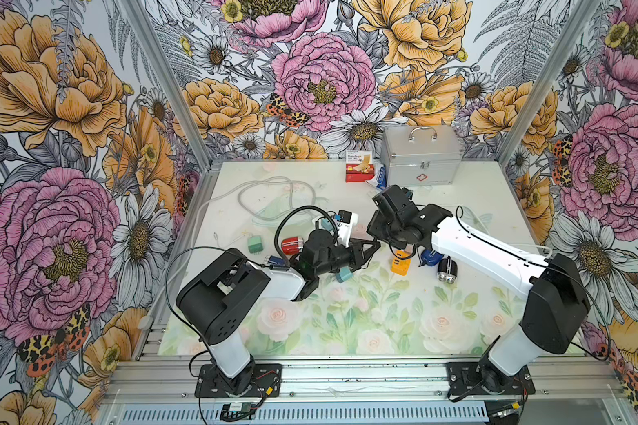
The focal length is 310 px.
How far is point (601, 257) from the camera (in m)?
0.811
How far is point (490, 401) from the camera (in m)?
0.730
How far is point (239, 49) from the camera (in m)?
0.931
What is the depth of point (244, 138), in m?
1.197
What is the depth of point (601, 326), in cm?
80.7
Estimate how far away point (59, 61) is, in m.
0.619
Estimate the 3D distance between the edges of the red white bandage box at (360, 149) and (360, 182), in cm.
14.0
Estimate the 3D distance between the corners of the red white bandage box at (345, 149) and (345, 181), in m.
0.136
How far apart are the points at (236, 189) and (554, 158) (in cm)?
108.1
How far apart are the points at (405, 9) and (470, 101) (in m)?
0.398
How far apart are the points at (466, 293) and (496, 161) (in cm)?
61.4
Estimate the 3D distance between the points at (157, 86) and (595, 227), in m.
1.316
